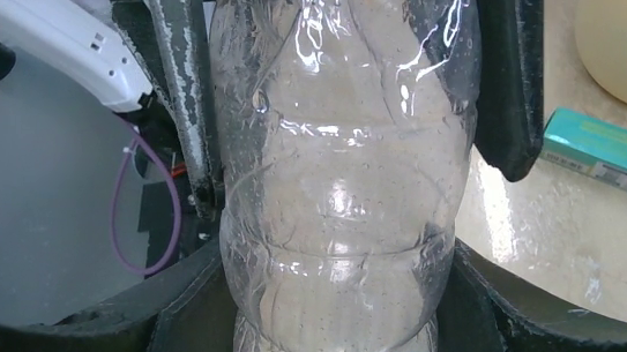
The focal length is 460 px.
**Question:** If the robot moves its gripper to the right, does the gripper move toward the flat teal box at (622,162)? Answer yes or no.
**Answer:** Yes

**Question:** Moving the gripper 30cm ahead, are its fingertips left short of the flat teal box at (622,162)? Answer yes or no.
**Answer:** No

